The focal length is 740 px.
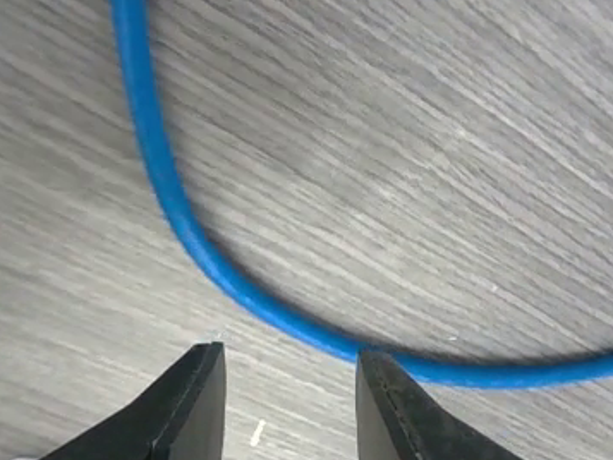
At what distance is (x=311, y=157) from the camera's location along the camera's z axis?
170mm

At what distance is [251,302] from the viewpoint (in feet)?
0.61

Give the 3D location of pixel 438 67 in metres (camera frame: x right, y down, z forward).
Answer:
(0.028, -0.035, 0.162)

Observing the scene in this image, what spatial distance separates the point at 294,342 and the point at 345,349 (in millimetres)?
14

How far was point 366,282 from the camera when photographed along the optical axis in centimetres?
19.2

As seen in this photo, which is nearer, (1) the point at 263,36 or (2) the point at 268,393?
(1) the point at 263,36

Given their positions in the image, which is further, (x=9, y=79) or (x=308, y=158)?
(x=308, y=158)

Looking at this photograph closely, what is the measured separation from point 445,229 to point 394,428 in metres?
0.10

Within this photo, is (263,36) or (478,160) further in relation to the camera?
(478,160)

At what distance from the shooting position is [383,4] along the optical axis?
15.3cm

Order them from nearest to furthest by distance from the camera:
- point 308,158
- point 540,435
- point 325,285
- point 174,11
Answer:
point 174,11 < point 308,158 < point 325,285 < point 540,435

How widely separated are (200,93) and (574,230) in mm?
102

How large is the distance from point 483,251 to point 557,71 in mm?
49

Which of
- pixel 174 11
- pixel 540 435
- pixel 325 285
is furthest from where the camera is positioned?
pixel 540 435

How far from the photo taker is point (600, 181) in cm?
18.5

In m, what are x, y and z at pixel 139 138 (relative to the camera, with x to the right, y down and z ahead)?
(-0.035, -0.019, 0.158)

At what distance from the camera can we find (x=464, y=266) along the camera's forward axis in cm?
19.4

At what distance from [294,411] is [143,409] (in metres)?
0.11

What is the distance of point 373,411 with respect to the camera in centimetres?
10.9

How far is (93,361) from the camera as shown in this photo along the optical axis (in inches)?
7.59

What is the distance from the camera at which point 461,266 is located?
19.4 centimetres

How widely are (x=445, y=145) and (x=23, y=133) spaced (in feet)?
0.30

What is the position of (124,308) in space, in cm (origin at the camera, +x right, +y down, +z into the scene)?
(-4.6, 2.0, 18.5)
